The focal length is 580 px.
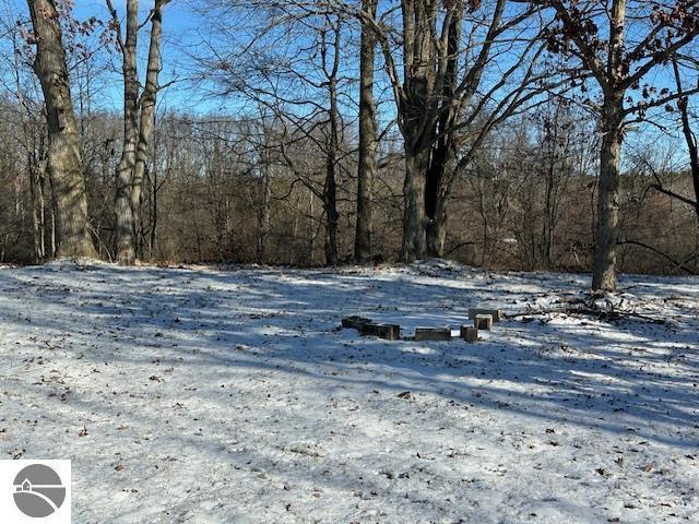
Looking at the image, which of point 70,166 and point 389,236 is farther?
point 389,236

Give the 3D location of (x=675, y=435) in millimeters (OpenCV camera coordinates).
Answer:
(2311, 1227, 4086)

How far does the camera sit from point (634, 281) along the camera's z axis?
10891 millimetres

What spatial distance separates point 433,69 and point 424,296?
673 cm

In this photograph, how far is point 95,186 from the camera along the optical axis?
29438mm

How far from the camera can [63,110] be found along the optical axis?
419 inches

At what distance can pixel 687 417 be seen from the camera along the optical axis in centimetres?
441

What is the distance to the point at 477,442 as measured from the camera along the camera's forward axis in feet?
12.7

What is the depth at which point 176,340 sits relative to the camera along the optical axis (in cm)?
620

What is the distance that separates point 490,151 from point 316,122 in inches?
271

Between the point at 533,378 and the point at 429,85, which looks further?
the point at 429,85

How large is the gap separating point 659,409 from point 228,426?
3.35 meters

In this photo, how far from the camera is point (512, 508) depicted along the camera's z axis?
3029 millimetres

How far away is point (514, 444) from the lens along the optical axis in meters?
3.85

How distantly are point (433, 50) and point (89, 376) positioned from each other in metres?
10.9

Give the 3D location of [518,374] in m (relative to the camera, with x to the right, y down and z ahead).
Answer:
(1.56, 1.05, 5.34)

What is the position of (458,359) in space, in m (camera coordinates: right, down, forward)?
(1.08, 0.97, 5.72)

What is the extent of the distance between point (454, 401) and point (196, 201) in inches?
1107

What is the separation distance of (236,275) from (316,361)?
509cm

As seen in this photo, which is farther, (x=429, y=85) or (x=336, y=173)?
(x=336, y=173)

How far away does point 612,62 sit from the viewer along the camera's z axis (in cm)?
783

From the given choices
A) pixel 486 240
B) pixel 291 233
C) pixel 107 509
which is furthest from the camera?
pixel 291 233

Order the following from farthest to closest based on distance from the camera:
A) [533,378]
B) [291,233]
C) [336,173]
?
[291,233] → [336,173] → [533,378]
